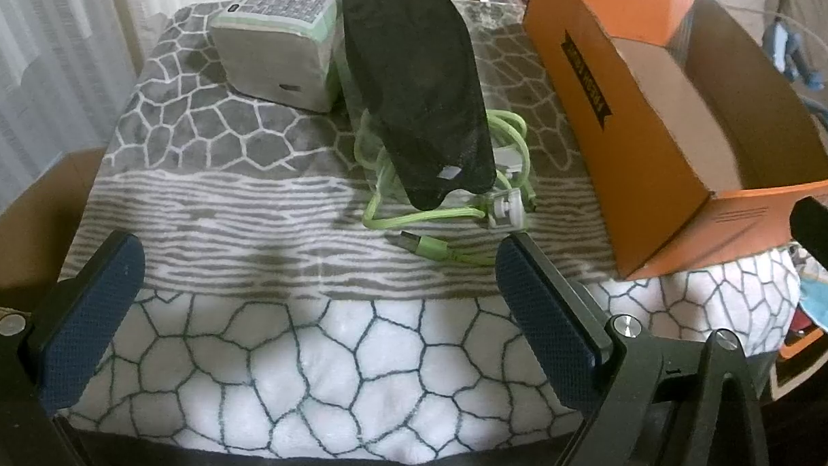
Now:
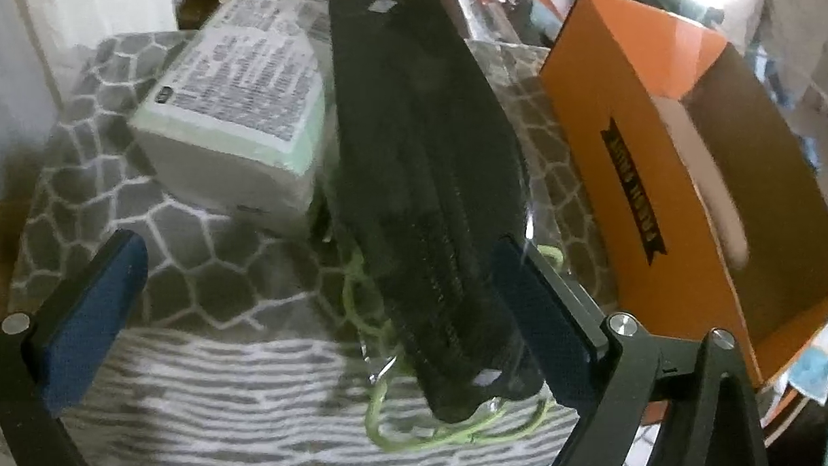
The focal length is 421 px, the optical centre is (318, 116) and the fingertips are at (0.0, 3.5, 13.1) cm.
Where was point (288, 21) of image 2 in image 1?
out of view
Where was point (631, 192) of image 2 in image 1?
[583, 79]
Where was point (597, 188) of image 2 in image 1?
[566, 92]
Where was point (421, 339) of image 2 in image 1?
[401, 149]
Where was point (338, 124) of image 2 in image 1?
[344, 27]
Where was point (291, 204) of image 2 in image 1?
[314, 71]
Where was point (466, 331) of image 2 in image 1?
[434, 145]
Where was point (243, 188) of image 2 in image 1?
[282, 66]
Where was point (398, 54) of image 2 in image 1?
out of view
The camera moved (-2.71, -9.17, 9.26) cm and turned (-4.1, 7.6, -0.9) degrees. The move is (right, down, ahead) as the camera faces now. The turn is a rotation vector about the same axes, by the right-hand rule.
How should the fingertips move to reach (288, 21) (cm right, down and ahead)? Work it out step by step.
Match in image 1: out of view, so can't triangulate
Depth by eye: about 22.4 cm
Right of the camera = (x - centre x) * depth / focal length = (288 - 318) * 22.4 / 421 = -1.6 cm
Down from the camera = (y - centre y) * depth / focal length = (21 - 116) * 22.4 / 421 = -5.1 cm
From the fingertips = (right, down, depth) - fingertips = (-1.6, -5.1, 22.4) - (0.0, 3.5, 13.1) = (-1.6, -8.6, 9.3) cm
Between the fingers? no
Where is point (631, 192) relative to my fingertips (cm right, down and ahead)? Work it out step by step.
Match in image 1: (583, 79)
Lens distortion: too large to triangulate
Depth by eye: about 20.4 cm
Right of the camera: about 19.3 cm
Down from the camera: about 4.7 cm
From the fingertips = (right, down, depth) - fingertips = (19.3, 4.7, 20.4) - (0.0, 3.5, 13.1) = (19.3, 1.2, 7.3) cm
Between the fingers? no
